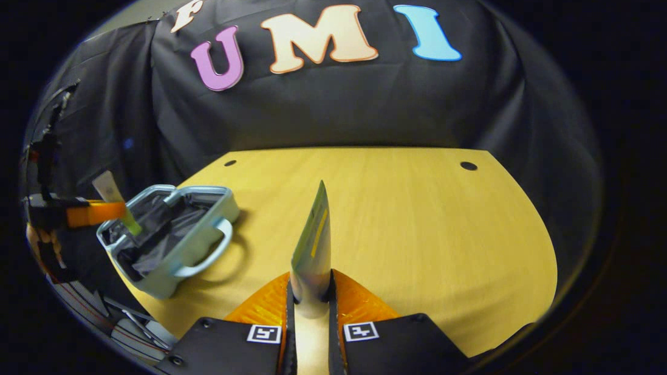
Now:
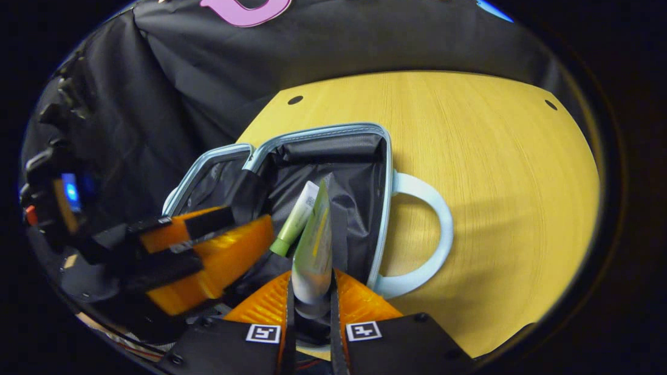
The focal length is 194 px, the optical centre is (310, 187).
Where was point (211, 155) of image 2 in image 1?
[157, 188]
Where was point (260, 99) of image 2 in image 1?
[213, 156]
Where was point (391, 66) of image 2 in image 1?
[308, 141]
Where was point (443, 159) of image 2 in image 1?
[281, 219]
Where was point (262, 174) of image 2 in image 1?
[172, 207]
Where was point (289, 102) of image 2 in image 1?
[225, 164]
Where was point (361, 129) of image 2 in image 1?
[222, 190]
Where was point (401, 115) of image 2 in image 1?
[279, 184]
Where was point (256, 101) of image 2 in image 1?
[210, 155]
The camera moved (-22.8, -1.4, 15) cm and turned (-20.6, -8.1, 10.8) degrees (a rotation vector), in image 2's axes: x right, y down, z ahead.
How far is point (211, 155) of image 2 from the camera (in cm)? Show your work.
Same point in image 1: (157, 188)
Lens distortion: too large to triangulate
Depth by eye ≈ 42.5 cm
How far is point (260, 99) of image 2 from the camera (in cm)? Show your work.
Same point in image 1: (213, 156)
Lens distortion: too large to triangulate
Depth by eye ≈ 70.6 cm
